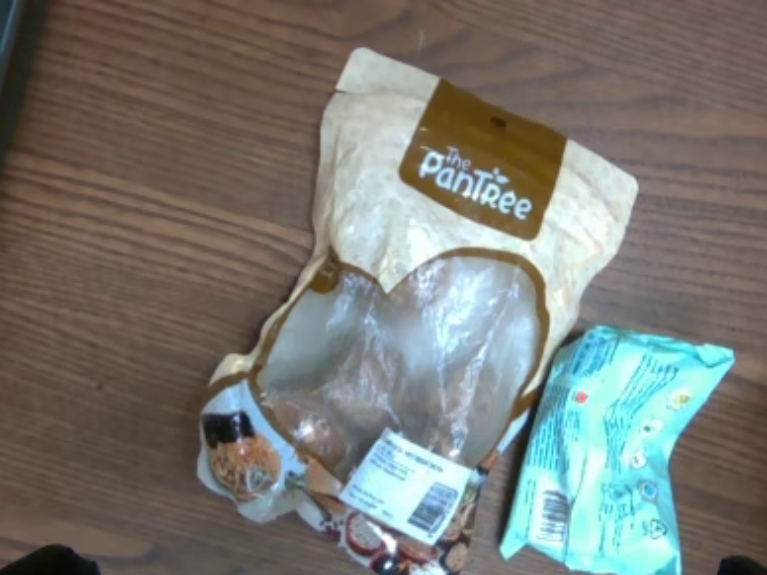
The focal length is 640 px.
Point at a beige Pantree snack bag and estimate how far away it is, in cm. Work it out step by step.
Location: (362, 415)
Edges: (311, 524), (502, 112)
Size in the image = √((502 − 311)² + (524 − 112)²) = 454 px
Physical size ≈ 21.1 cm
Distance = focal length × physical size / size in the image = 640 × 21.1 / 454 = 29.7 cm
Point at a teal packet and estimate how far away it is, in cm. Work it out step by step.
Location: (629, 386)
Edges: (588, 571), (645, 335)
Size in the image = √((645 − 588)² + (571 − 335)²) = 243 px
Physical size ≈ 11.2 cm
Distance = focal length × physical size / size in the image = 640 × 11.2 / 243 = 29.5 cm
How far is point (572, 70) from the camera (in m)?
0.322
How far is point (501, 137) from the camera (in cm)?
30.0
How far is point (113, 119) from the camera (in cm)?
30.2
